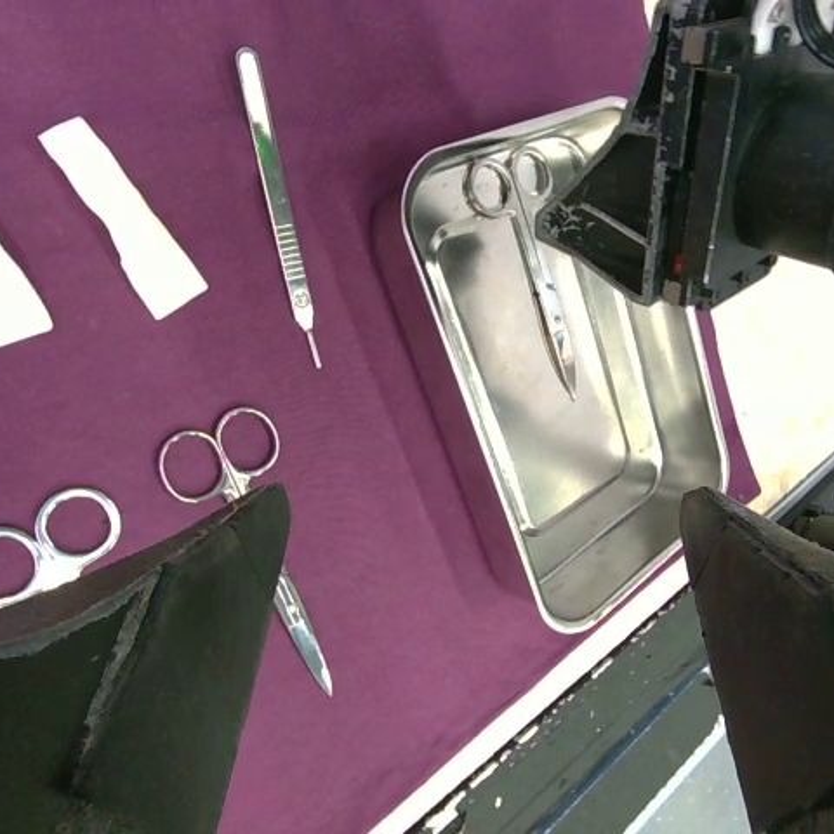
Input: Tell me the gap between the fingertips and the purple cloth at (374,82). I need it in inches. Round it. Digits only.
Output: 9
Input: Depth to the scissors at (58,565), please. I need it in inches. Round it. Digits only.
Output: 10
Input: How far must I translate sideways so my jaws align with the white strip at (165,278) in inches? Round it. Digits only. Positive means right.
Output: -5
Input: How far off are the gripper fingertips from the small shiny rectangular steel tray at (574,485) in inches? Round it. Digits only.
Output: 10
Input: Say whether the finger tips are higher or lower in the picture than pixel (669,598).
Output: higher
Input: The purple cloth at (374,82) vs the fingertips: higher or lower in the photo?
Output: higher
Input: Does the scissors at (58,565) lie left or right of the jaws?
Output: left
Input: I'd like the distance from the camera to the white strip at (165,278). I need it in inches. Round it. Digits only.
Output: 10
